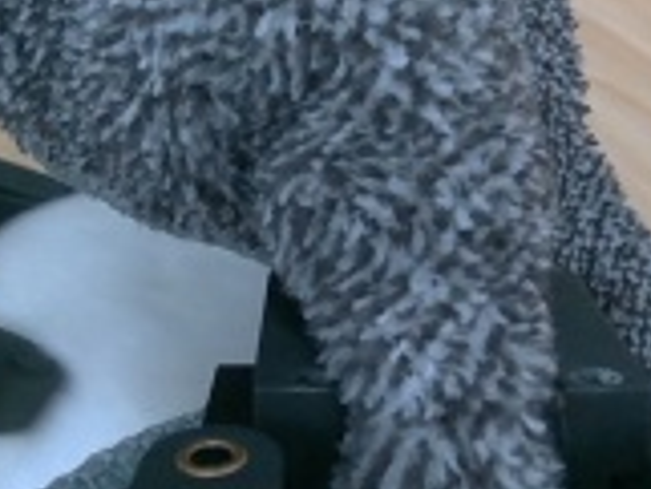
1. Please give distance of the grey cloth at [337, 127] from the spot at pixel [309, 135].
3 millimeters
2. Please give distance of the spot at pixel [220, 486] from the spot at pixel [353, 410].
14 millimeters
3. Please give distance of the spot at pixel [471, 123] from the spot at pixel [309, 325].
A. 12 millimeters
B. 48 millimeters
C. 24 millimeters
C
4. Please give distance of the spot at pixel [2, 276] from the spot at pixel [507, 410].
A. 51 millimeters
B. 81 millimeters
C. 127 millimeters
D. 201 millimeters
C
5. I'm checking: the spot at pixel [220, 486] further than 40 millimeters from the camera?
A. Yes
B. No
A
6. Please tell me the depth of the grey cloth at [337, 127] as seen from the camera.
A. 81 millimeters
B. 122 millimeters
A
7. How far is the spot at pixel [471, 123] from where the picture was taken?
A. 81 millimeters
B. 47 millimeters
A
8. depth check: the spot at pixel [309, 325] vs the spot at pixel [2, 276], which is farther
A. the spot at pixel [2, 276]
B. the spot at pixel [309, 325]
A
